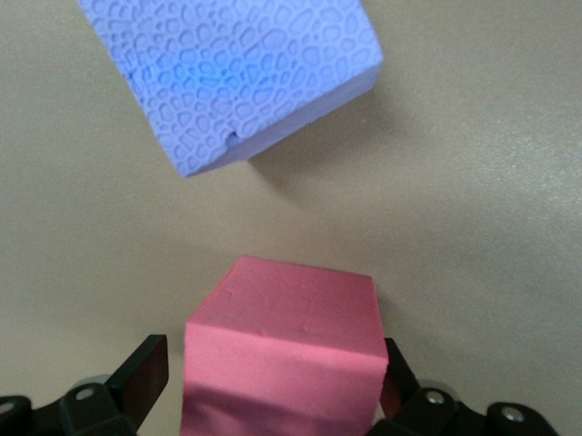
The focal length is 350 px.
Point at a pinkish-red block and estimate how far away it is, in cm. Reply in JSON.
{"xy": [285, 356], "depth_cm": 10.1}
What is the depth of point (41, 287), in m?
0.179
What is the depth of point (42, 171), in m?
0.163
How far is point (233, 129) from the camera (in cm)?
8.6
